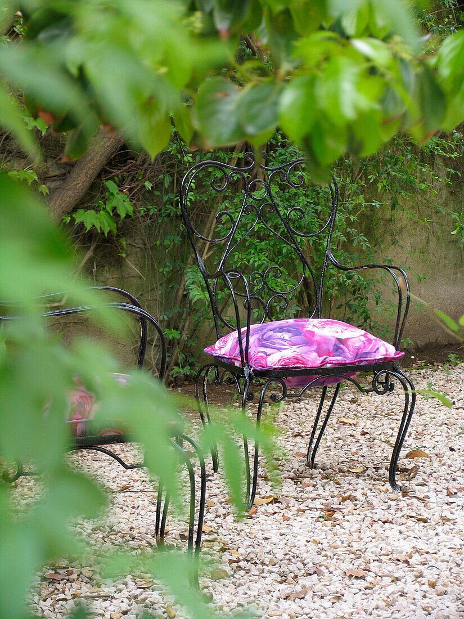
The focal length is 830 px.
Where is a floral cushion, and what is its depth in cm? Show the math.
Location: (305, 348)
Opposite edges: (206, 348), (403, 353)
Size in pixels = √((403 - 206)² + (353 - 348)²) = 197 px
Real size ≈ 46.6 cm
Distance from the camera = focal length · real size / size in pixels = 830 · 46.6 / 197 = 196.3 cm
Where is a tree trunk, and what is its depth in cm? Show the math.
Location: (84, 173)
Opposite edges: (52, 215), (115, 133)
Size in pixels = √((115 - 52)² + (215 - 133)²) = 103 px
Real size ≈ 33.6 cm
Distance from the camera = focal length · real size / size in pixels = 830 · 33.6 / 103 = 270.8 cm
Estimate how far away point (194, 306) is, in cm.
287.0
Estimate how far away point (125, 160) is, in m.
2.83
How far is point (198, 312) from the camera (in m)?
2.89
